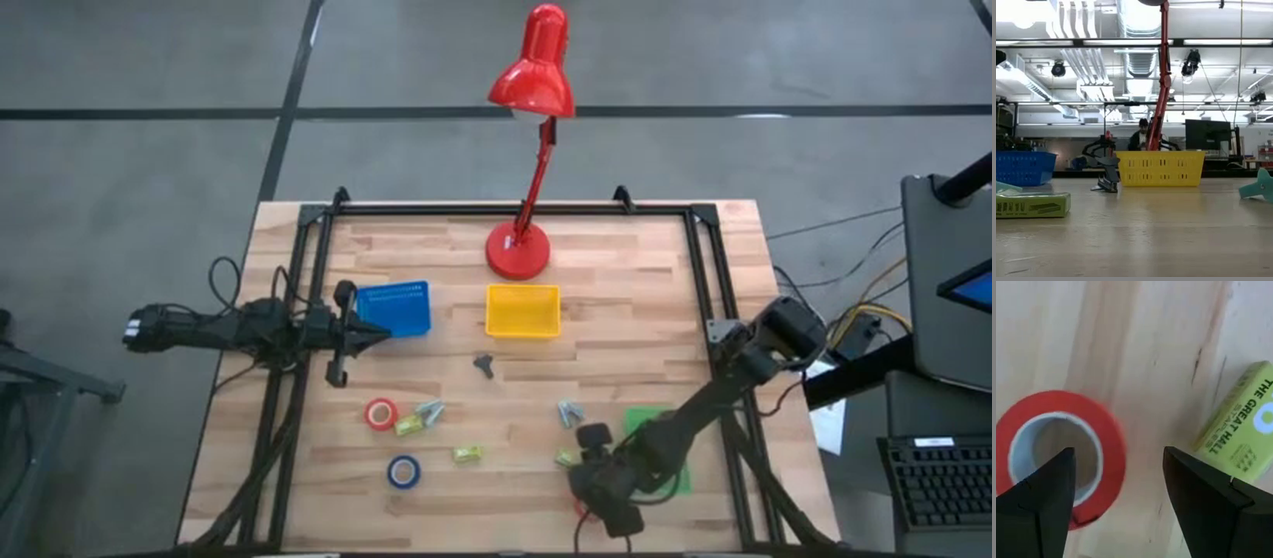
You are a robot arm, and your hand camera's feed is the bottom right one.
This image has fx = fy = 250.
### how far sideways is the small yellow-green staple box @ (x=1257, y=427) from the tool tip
Approximately 54 millimetres right.

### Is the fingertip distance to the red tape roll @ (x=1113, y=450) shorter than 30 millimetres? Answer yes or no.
Yes.

